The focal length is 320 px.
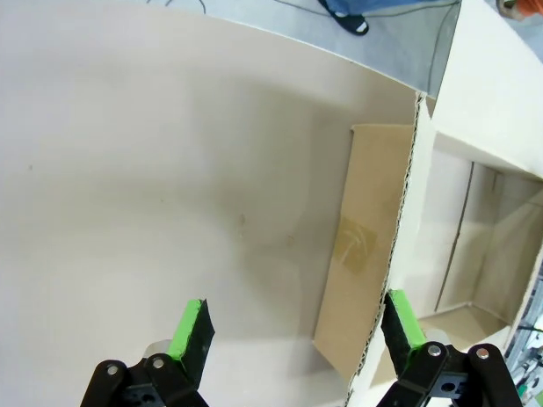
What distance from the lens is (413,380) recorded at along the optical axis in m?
0.08

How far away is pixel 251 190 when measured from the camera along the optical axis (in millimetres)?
285

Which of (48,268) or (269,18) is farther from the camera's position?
(269,18)

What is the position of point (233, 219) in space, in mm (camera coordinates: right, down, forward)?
(-34, 14, 284)

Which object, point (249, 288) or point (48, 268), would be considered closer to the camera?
point (48, 268)

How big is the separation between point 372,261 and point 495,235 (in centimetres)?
35.5

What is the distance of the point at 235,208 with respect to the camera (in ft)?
0.93

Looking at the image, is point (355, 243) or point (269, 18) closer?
point (355, 243)

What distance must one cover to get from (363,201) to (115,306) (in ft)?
0.82

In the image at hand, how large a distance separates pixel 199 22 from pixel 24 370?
382 millimetres

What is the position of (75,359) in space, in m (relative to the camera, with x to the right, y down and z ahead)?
(-0.196, 0.154, 0.248)

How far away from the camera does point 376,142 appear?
278 millimetres

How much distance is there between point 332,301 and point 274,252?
3.37 inches

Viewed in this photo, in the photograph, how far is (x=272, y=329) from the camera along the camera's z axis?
32.7 cm

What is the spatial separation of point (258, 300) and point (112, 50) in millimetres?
268

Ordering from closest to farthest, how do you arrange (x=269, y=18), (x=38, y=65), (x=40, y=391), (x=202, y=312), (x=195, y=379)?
(x=195, y=379) < (x=202, y=312) < (x=38, y=65) < (x=40, y=391) < (x=269, y=18)

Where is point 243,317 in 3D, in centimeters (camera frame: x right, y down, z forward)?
(-2.8, 11.6, 31.0)

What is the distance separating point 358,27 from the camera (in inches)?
48.40

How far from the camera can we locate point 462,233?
1.377 feet

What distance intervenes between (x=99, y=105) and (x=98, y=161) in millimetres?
45

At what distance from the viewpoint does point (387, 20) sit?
4.253 ft

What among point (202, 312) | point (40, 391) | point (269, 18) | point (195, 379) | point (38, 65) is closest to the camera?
point (195, 379)

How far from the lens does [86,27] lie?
0.657ft
